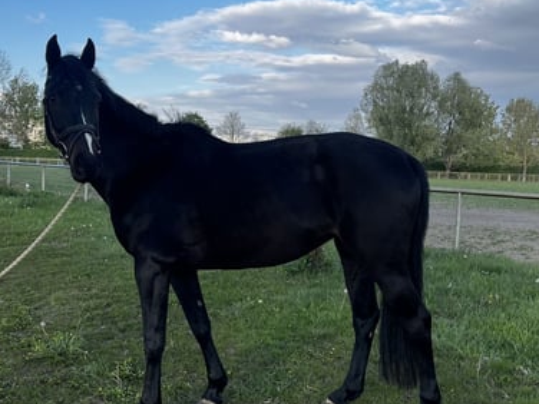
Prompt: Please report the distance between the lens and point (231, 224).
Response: 12.1 feet.

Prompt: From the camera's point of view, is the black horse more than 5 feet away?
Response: Yes.

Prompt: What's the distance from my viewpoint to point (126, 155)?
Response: 12.2 feet.

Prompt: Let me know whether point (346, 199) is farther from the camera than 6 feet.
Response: Yes.

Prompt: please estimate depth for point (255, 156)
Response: 12.3 feet.

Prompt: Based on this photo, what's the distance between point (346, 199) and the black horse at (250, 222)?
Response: 1.8 feet.

